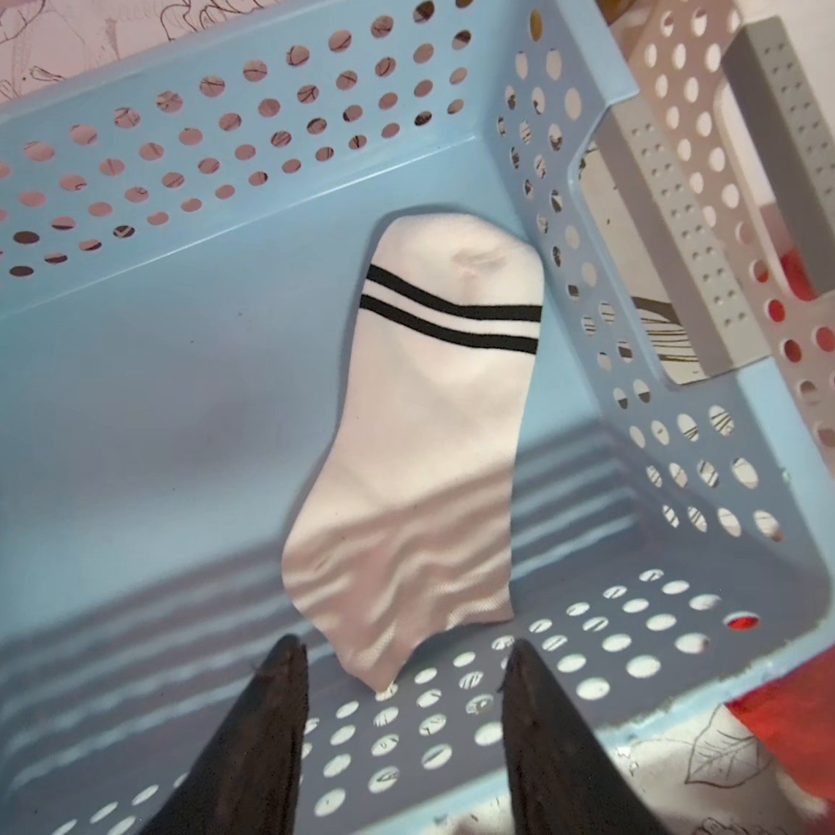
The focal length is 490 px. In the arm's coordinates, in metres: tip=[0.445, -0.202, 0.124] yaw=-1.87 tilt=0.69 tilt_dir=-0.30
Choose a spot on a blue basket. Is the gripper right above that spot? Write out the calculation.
Blue basket: pixel (184, 147)
Going straight down, the gripper lands at: (405, 584)
Gap right in the image ≈ -0.080 m
Gap up in the image ≈ 0.148 m
Image right, in the arm's axes = (cos(yaw), sin(yaw)) = (cos(-1.87), sin(-1.87)) = (-0.295, -0.956)
Image up, in the arm's axes = (-sin(yaw), cos(yaw)) = (0.956, -0.295)
Move = gap right × image right + gap up × image up = -0.080 × (-0.295, -0.956) + 0.148 × (0.956, -0.295) = (0.165, 0.033) m
Target = tip + move = (0.445, -0.202) + (0.165, 0.033) = (0.610, -0.169) m
Distance to move = √(0.165² + 0.033²) = 0.168 m
Lined up (within 0.02 m)? 0.168 ≥ 0.02, so no
